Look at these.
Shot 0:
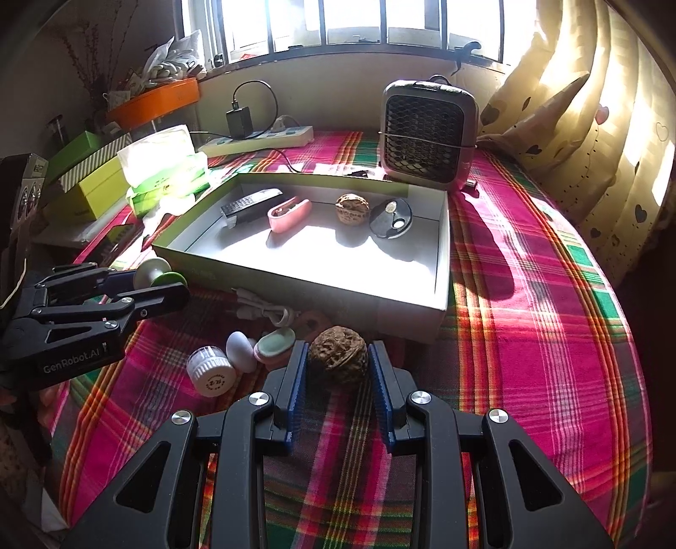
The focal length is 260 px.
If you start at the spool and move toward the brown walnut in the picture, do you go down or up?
Down
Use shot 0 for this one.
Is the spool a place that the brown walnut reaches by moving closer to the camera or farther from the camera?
Farther
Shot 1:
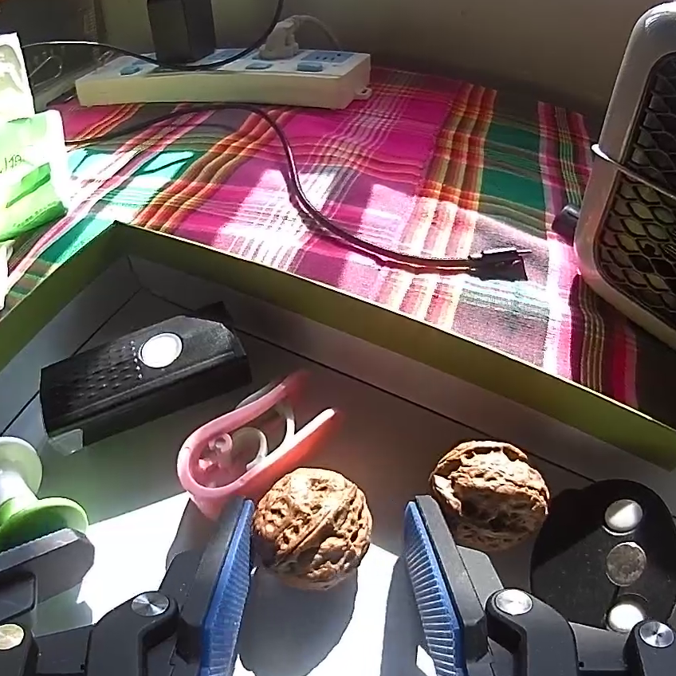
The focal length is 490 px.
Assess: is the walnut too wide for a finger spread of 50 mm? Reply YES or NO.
NO
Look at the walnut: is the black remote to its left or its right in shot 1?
Left
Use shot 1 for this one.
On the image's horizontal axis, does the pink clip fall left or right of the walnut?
Left
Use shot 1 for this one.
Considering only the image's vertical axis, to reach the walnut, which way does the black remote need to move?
Down
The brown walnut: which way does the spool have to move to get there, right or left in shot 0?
Right
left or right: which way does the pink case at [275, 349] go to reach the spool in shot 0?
Left
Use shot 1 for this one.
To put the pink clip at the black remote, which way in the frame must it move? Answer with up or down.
Up
